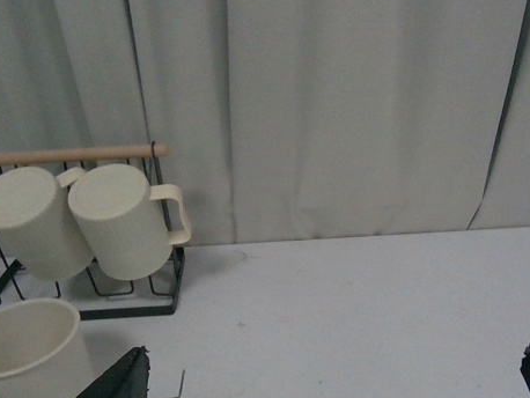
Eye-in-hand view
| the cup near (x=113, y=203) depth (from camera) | 43 cm |
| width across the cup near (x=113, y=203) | 10 cm |
